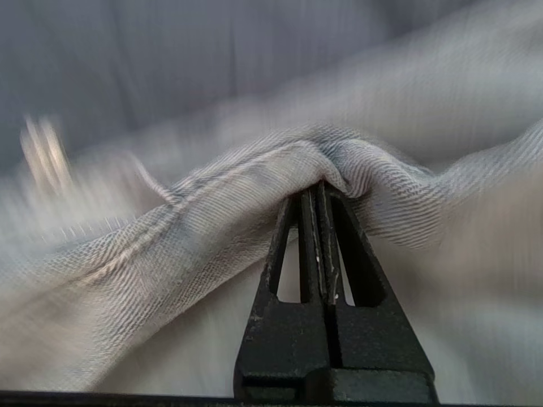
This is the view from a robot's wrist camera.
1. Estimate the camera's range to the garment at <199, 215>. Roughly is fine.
around 15 cm
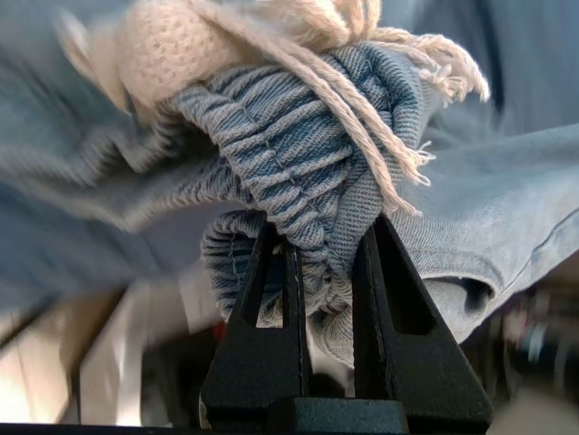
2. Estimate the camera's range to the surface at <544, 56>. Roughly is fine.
around 55 cm
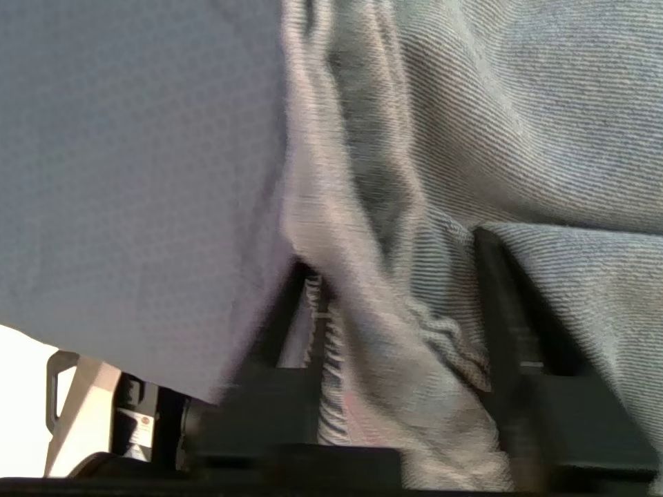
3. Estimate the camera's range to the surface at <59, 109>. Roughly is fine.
around 23 cm
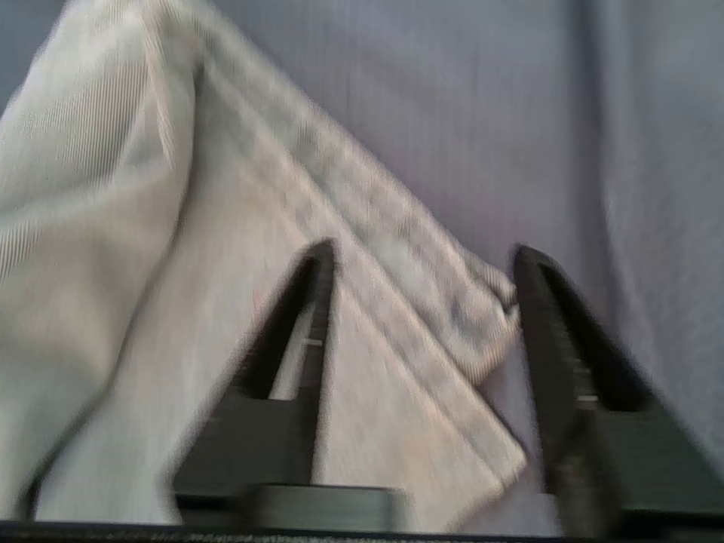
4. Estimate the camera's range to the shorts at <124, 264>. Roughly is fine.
around 24 cm
